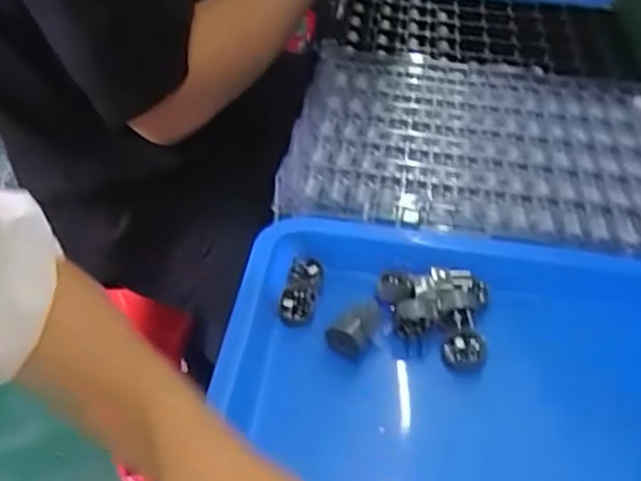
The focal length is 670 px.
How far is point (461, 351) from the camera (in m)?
0.424
